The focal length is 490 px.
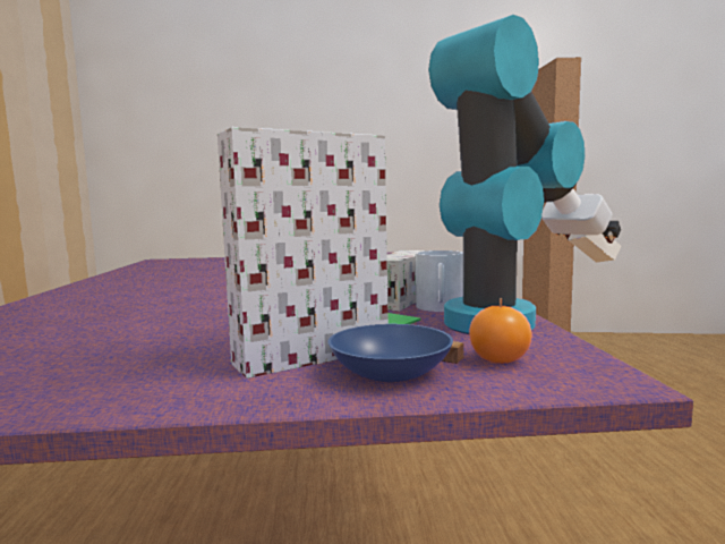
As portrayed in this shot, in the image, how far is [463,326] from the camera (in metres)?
0.713

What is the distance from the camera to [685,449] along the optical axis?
1681 millimetres

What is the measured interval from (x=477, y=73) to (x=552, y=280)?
199.1 cm

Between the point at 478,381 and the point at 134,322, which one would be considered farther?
the point at 134,322

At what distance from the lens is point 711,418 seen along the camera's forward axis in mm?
1904

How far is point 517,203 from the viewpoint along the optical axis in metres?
0.682

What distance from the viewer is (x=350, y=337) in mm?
604

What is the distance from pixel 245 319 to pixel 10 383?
0.277 metres

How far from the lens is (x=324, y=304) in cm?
59.4

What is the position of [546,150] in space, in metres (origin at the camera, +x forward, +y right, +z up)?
(0.755, 0.282, 0.186)

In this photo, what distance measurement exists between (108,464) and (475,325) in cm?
158.6

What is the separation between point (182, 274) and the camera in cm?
138.1

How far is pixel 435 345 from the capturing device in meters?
0.585

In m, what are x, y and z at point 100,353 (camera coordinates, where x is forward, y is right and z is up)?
(0.664, -0.353, -0.109)

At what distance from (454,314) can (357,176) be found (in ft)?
0.854

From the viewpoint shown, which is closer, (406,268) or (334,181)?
(334,181)
